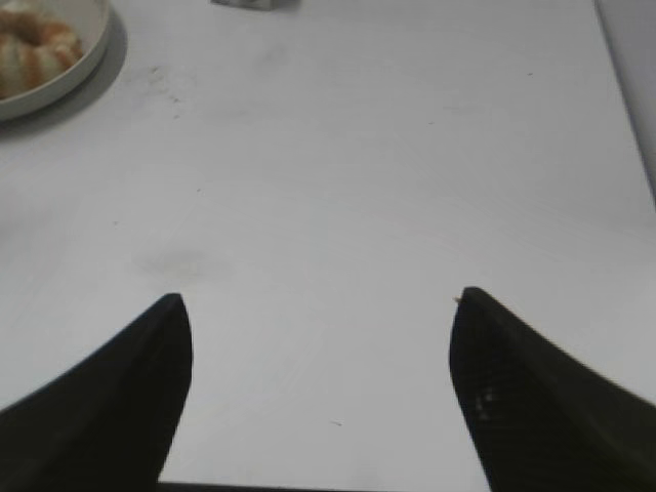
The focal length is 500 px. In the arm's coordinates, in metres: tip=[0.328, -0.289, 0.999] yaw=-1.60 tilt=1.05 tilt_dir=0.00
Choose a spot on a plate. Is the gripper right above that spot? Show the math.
Plate: pixel (87, 15)
Where the gripper would land: (337, 469)
Gap right in the picture ≈ -0.200 m
Gap up in the picture ≈ 0.353 m
Picture right, in the arm's axes = (cos(yaw), sin(yaw)) = (cos(-1.60), sin(-1.60)) = (-0.029, -1.000)
Picture up, in the arm's axes = (-sin(yaw), cos(yaw)) = (1.000, -0.029)
Move = gap right · picture right + gap up · picture up = -0.200 · (-0.029, -1.000) + 0.353 · (1.000, -0.029) = (0.359, 0.190) m
Goal = tip + move = (0.328, -0.289) + (0.359, 0.190) = (0.687, -0.099) m
Distance to move = √(0.359² + 0.190²) = 0.406 m
Lined up (within 0.02 m)? 0.406 ≥ 0.02, so no
